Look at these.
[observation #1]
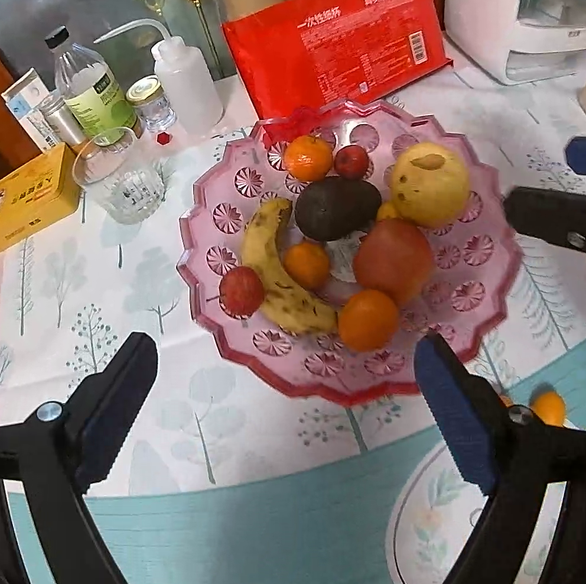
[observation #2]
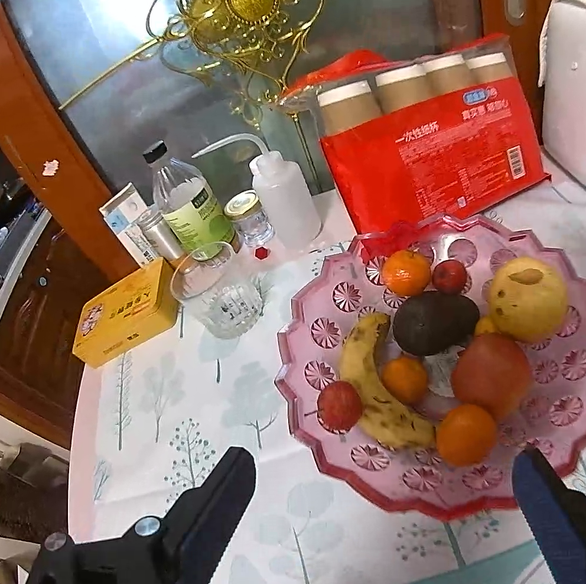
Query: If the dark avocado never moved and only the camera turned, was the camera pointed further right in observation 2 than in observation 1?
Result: no
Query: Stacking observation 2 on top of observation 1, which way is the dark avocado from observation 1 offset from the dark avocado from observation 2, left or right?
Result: left
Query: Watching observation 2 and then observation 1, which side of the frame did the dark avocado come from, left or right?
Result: right
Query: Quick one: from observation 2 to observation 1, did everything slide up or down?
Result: up
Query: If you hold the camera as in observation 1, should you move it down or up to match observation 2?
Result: up
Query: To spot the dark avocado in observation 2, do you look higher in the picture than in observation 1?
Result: no
